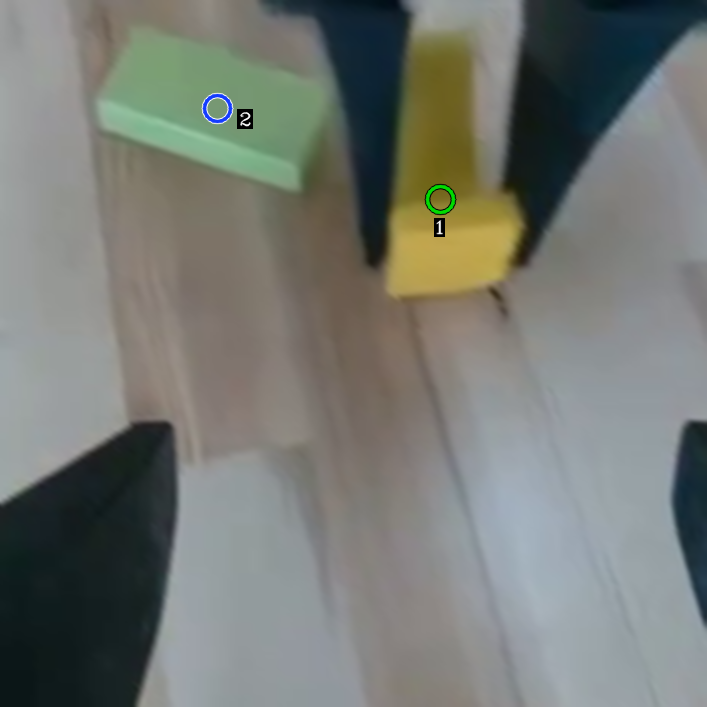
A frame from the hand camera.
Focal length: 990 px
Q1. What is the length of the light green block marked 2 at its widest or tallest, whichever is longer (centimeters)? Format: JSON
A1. {"result_cm": 6.3}

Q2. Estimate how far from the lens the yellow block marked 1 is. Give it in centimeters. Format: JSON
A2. {"result_cm": 24.1}

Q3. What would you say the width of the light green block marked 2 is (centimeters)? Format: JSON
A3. {"result_cm": 3.4}

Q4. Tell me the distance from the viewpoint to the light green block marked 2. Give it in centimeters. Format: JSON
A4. {"result_cm": 27.3}

